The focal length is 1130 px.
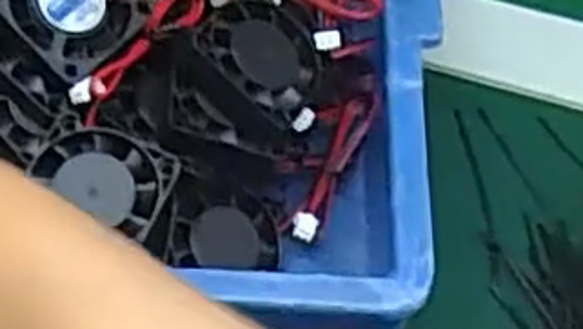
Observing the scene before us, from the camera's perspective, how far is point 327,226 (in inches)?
14.64

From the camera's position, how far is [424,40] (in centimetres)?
37.6

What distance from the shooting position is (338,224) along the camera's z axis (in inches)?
14.84

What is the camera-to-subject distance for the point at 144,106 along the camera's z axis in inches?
13.52

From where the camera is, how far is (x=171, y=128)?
13.10 inches

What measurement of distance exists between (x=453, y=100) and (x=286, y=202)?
0.086m

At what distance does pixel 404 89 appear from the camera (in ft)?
1.193

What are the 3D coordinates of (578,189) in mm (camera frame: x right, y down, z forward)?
(98, 9, 398)

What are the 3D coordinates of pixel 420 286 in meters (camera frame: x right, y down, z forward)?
(0.036, 0.034, 0.325)

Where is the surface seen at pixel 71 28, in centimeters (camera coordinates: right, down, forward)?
(-6.6, -4.1, 33.1)

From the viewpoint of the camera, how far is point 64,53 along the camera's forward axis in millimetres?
325

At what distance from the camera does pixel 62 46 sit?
325 mm

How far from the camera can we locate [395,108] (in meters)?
0.360
